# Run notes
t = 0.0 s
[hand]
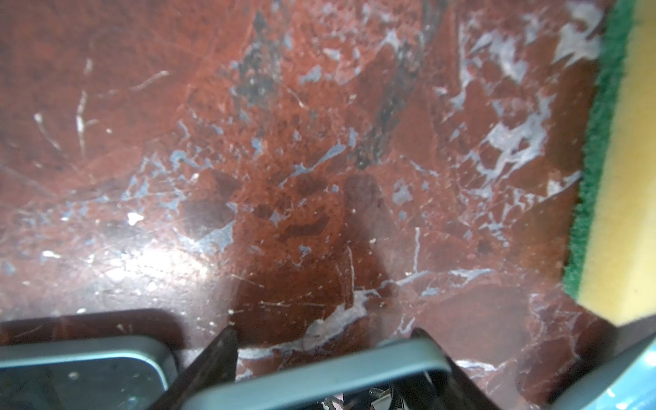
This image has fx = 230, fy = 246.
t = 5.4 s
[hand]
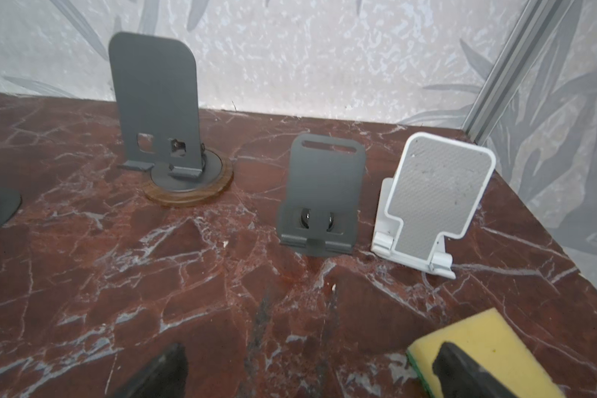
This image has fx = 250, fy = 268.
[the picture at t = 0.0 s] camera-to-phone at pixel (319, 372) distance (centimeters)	5.6
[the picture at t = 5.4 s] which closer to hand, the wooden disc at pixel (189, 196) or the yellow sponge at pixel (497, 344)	yellow sponge
